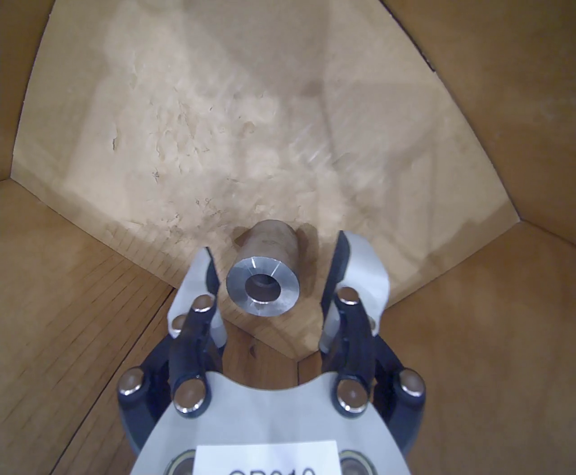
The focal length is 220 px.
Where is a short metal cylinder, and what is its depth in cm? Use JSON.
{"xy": [263, 284], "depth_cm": 11.9}
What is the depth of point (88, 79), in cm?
11.1
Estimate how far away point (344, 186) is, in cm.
13.9
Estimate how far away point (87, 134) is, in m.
0.126
